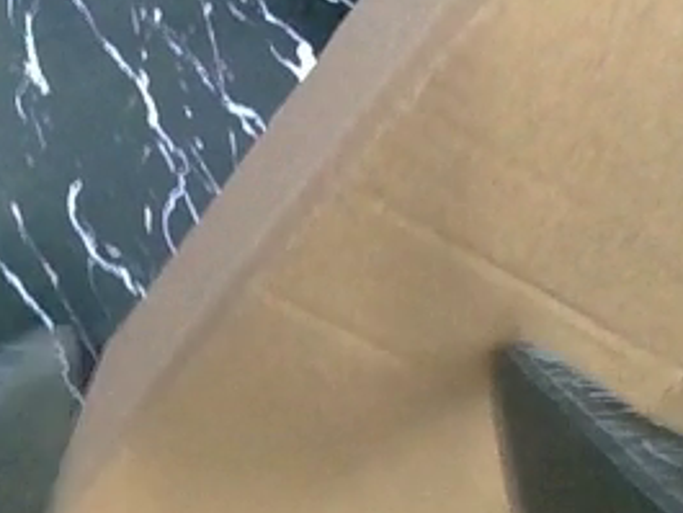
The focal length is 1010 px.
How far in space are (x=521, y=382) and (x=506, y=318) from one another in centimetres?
1.6

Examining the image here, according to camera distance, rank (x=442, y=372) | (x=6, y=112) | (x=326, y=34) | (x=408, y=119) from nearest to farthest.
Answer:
(x=408, y=119), (x=442, y=372), (x=6, y=112), (x=326, y=34)

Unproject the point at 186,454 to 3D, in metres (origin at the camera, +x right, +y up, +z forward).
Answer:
(-0.026, -0.033, 0.168)

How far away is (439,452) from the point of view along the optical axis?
6.40 inches

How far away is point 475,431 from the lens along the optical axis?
0.159 m

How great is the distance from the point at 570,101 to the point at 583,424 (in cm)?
3.8

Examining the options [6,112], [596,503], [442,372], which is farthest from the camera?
[6,112]

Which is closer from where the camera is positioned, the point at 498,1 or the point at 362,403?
the point at 498,1

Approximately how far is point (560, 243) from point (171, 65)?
20.0cm

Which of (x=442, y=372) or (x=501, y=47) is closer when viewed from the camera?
(x=501, y=47)

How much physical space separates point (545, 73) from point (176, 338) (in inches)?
2.83

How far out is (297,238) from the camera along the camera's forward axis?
138 mm

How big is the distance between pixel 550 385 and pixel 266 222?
0.152ft

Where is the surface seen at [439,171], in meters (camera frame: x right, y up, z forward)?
(0.012, 0.011, 0.129)

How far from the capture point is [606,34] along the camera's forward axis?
0.379 ft

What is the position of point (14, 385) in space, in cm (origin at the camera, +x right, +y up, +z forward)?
(-4.0, -1.6, 12.2)

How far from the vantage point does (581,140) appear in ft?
0.407

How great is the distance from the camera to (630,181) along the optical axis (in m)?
0.127

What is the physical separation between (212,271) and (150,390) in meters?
0.022

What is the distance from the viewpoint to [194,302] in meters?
0.158

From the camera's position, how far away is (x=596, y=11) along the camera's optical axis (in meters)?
0.114

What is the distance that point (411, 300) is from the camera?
0.467ft
